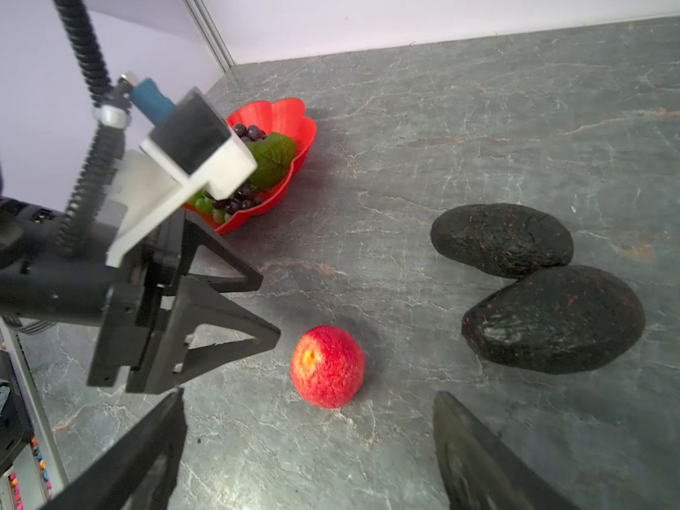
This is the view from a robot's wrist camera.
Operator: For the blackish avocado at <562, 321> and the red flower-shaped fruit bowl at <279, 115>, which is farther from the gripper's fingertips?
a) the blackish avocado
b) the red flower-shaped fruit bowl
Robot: b
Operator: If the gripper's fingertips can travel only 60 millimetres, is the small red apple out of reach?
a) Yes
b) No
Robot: a
